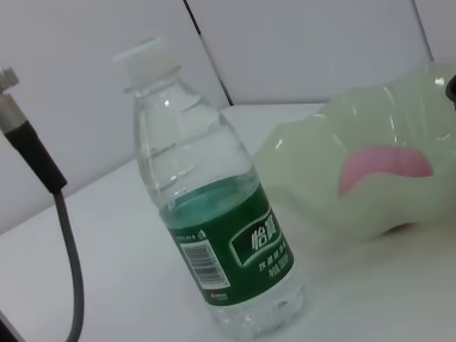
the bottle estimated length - 176 mm
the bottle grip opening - 59 mm
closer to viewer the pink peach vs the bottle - the bottle
